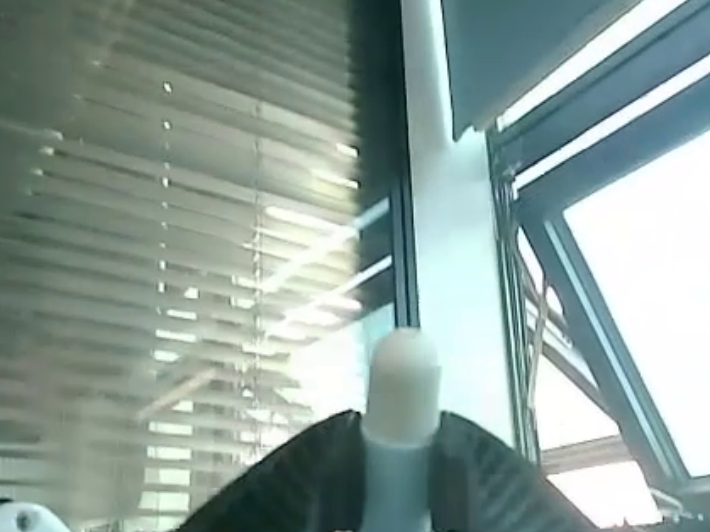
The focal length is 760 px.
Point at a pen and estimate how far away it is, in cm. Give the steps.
Pixel: (399, 378)
Opposite edges: (362, 508), (430, 514)
Apparent size = √((430 - 362)² + (514 - 508)²) = 68 px
Actual size ≈ 1.1 cm
Distance from the camera = focal length × actual size / apparent size = 760 × 1.1 / 68 = 12.3 cm
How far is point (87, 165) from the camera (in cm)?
74.7
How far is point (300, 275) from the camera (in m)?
0.86
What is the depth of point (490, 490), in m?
0.11
